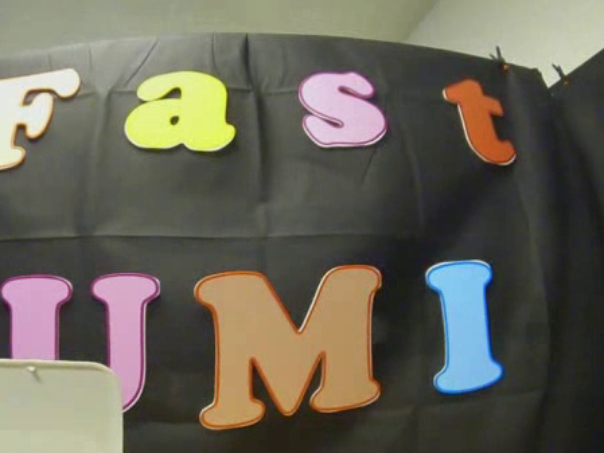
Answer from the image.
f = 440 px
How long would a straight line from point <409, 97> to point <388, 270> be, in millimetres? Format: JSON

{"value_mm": 459}

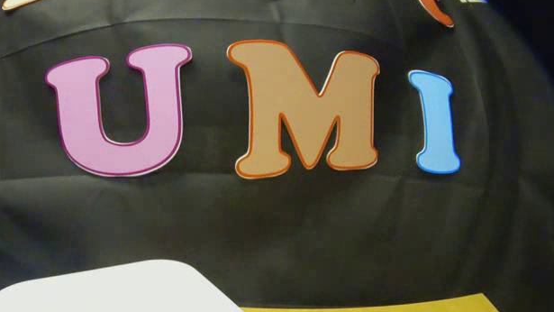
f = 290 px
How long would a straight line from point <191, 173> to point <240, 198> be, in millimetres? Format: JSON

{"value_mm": 114}

